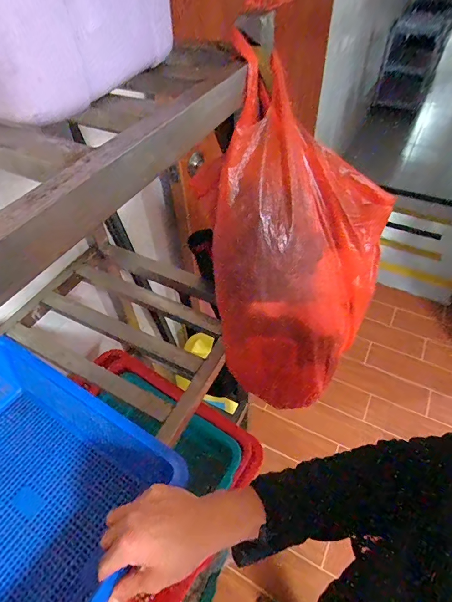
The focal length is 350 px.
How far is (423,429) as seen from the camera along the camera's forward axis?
154.6 centimetres

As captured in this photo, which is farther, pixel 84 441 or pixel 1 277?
pixel 84 441

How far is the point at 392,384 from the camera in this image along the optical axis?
1.651 metres

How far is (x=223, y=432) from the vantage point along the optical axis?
84.9 cm

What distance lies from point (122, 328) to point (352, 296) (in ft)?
1.537

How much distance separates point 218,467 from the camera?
81.1 centimetres

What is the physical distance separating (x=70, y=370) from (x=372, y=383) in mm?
1478

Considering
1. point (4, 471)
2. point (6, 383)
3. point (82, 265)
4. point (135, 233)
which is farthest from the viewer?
point (135, 233)

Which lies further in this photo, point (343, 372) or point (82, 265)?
point (343, 372)

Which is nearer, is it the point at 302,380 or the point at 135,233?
the point at 302,380

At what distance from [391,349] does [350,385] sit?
0.285 meters

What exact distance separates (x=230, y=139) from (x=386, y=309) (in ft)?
5.476

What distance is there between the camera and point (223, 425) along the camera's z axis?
2.824ft

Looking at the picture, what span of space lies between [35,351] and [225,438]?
1.510 ft

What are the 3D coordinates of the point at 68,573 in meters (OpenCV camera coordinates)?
(-0.213, 0.369, 0.479)

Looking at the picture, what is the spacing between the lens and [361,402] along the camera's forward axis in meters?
1.702

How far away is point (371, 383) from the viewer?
5.653 feet

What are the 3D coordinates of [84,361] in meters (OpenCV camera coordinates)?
(-0.275, 0.117, 0.690)

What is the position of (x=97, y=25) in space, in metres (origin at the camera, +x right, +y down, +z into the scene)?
(-0.110, -0.235, 0.303)

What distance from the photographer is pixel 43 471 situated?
1.781ft

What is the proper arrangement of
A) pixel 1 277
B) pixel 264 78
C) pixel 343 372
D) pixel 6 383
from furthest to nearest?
pixel 343 372 → pixel 6 383 → pixel 264 78 → pixel 1 277

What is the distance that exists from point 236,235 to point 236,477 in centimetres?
58.5

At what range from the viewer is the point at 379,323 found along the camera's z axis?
6.008 ft
